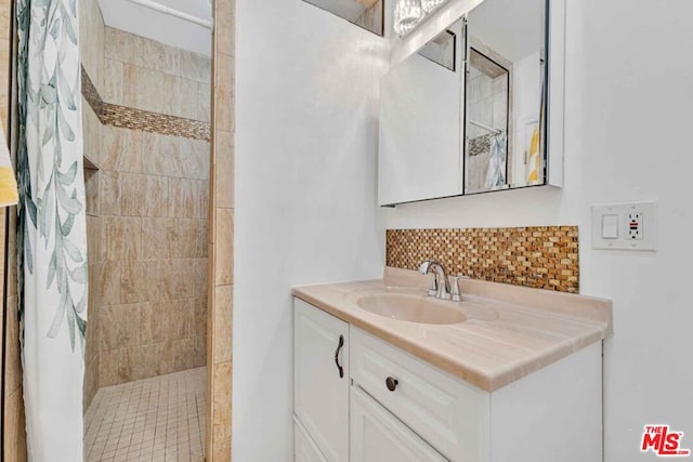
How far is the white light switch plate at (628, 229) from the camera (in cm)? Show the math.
Endpoints: (591, 226), (656, 226)
Real size ≈ 17.2 cm
Size in pixels = 656 - 591 = 65 px
Focal length ≈ 290 px
Distance = focal length × real size / size in pixels = 290 × 17.2 / 65 = 76.7 cm
